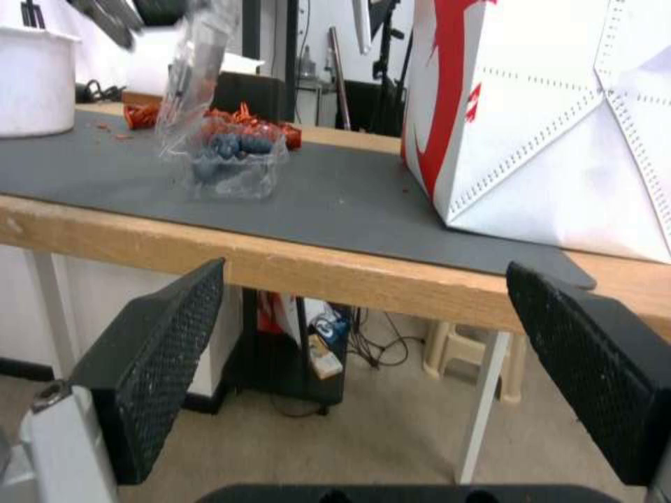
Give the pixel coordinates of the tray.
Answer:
[235, 160]

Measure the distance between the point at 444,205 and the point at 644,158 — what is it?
0.152 meters

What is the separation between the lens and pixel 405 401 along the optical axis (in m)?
1.299

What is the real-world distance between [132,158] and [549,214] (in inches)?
16.49

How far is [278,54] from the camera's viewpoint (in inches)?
50.89

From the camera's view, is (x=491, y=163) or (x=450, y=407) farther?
(x=450, y=407)

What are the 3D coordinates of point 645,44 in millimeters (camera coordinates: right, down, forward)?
(223, -114, 244)

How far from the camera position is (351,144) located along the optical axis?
65.6cm

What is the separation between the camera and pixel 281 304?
52.57 inches

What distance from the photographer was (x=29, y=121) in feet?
1.307

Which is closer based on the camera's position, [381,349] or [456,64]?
[456,64]

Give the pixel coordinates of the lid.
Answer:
[193,70]

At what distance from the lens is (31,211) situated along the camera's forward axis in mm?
239

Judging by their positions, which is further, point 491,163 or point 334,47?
point 334,47

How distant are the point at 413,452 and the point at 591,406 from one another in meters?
1.154

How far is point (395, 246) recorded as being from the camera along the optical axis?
252 millimetres

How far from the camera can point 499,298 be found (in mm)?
214

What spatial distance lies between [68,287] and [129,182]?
1016mm

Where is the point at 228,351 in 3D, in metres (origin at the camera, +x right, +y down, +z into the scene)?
(-0.397, 0.269, 1.246)
